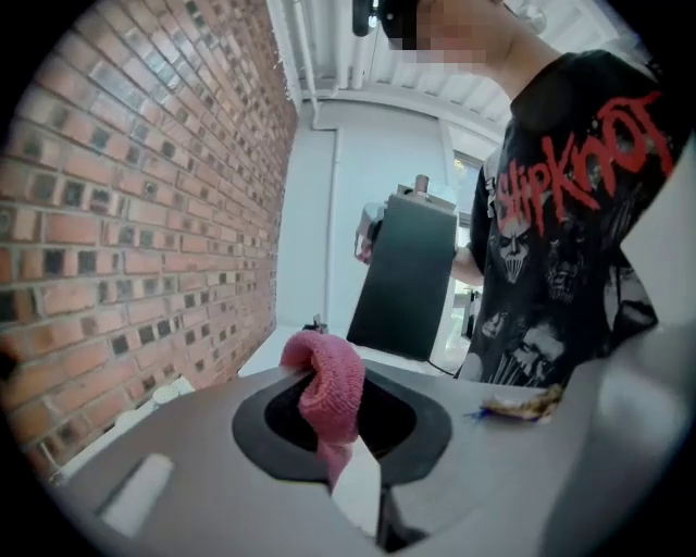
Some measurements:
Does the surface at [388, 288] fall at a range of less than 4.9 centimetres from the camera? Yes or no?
No
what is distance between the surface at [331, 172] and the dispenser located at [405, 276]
1.320 metres
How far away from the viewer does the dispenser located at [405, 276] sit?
0.115 metres
